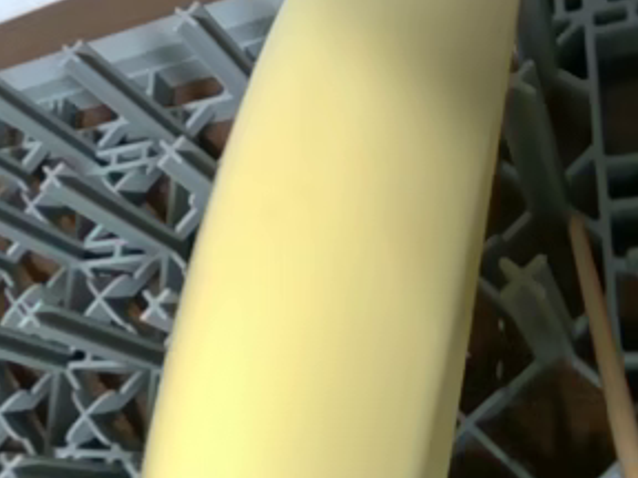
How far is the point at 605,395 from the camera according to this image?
0.23 m

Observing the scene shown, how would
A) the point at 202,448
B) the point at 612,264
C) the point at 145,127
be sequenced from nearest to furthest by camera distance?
the point at 202,448
the point at 612,264
the point at 145,127

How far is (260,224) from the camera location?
66mm

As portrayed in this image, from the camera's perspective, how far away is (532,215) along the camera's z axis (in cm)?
26.2

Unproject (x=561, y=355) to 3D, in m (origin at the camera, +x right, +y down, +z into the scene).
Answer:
(0.075, 0.038, 0.244)

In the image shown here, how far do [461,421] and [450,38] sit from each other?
0.649ft

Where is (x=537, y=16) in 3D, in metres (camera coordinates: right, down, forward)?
(0.074, -0.077, 0.275)

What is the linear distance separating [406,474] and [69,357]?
0.956 feet

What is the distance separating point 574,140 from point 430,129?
0.723 feet

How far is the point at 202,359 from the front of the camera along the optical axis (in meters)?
0.06

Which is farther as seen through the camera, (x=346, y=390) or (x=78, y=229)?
(x=78, y=229)

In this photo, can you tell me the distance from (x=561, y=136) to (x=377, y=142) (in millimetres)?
225

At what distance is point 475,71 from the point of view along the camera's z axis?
73 millimetres

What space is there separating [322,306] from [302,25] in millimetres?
29

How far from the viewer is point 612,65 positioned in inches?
11.09

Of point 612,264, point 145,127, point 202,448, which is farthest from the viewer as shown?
point 145,127

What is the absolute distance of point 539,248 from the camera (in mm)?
264

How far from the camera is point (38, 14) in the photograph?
0.44 meters

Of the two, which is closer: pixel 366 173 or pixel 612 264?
pixel 366 173

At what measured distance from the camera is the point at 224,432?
6.1 cm

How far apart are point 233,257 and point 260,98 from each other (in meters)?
0.02

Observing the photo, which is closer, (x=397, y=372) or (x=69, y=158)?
(x=397, y=372)

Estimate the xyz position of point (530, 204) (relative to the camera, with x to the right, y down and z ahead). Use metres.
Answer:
(0.069, -0.011, 0.259)
